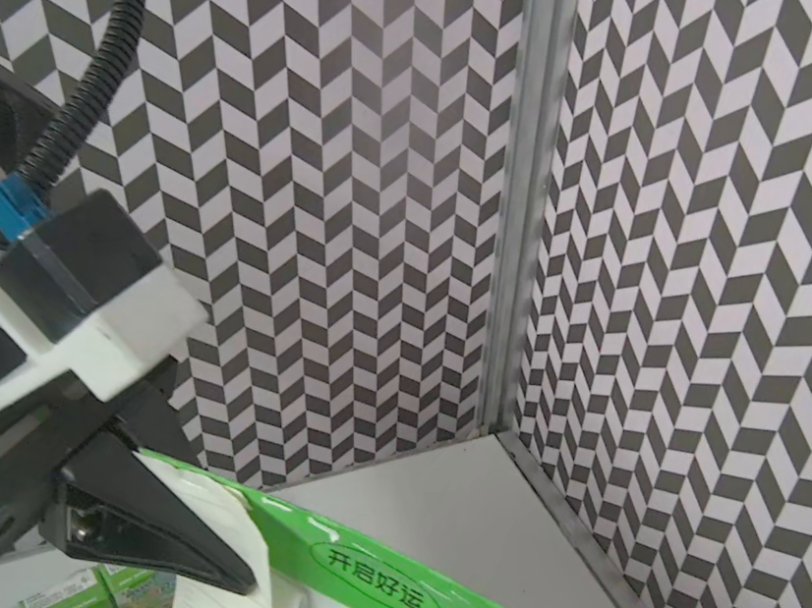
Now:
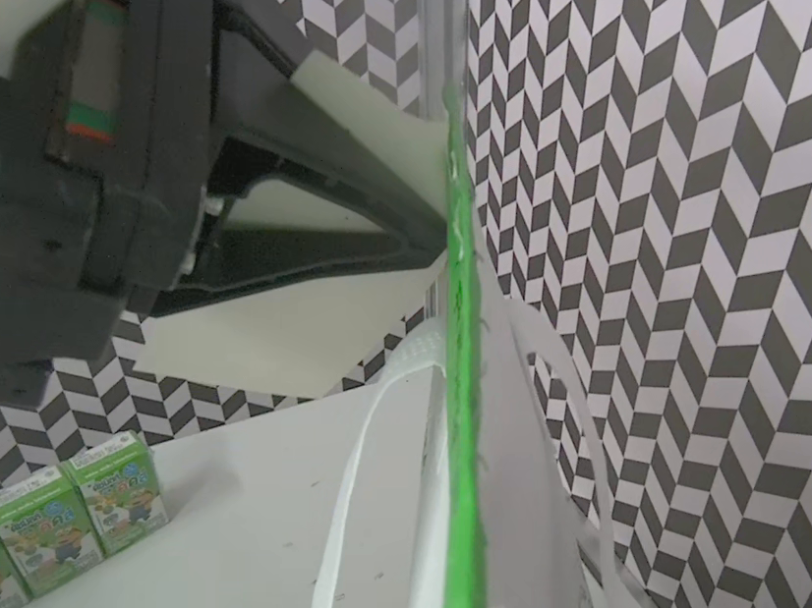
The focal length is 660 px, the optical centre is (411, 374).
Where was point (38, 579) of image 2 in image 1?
out of view
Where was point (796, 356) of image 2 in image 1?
out of view
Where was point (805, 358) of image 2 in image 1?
out of view
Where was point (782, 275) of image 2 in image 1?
out of view
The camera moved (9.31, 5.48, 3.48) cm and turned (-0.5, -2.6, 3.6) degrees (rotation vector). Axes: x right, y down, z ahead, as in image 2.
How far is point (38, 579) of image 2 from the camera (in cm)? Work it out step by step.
Same point in image 1: out of view, so can't triangulate
Depth by eye: about 46.2 cm
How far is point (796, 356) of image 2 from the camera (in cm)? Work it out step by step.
Same point in image 1: out of view, so can't triangulate
Depth by eye: about 31.0 cm
